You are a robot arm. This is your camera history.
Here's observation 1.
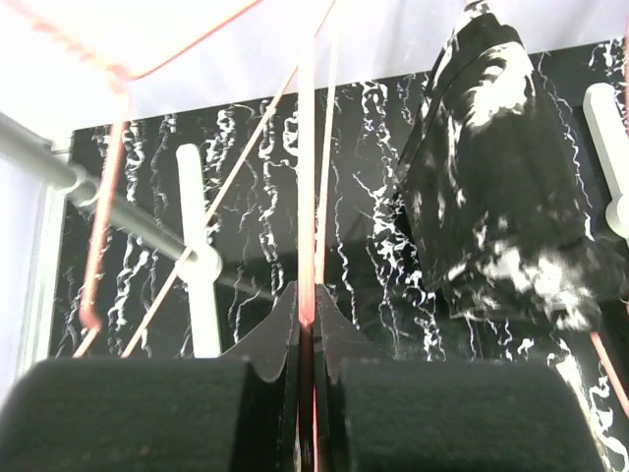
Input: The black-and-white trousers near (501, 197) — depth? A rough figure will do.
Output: approximately 265 millimetres
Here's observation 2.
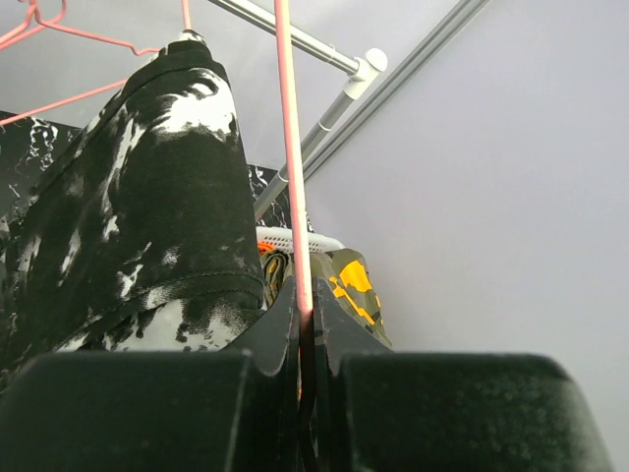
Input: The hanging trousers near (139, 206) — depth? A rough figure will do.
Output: approximately 201 millimetres
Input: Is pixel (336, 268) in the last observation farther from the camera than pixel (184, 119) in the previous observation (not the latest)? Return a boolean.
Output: true
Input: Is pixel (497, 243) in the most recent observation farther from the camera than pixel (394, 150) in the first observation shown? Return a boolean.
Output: true
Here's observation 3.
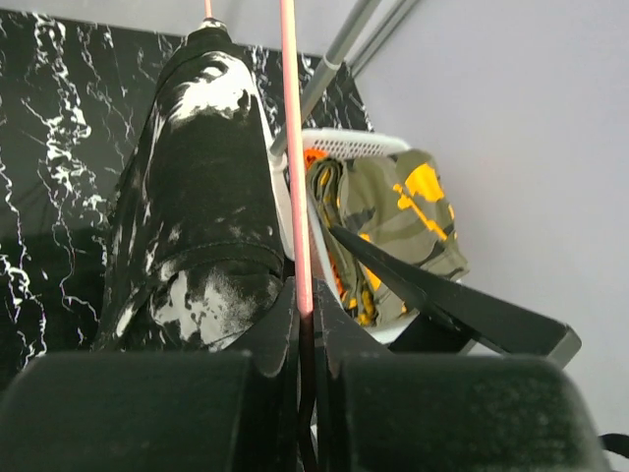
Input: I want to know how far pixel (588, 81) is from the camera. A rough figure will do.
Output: approximately 548 millimetres
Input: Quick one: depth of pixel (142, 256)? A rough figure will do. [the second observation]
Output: approximately 184 millimetres
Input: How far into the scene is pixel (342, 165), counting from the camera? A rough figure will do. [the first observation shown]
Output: approximately 562 millimetres
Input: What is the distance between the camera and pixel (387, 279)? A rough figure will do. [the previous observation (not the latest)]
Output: approximately 878 millimetres
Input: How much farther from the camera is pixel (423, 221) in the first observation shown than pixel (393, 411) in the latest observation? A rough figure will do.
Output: 380 millimetres
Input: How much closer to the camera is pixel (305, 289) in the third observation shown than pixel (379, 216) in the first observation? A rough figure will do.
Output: 419 millimetres
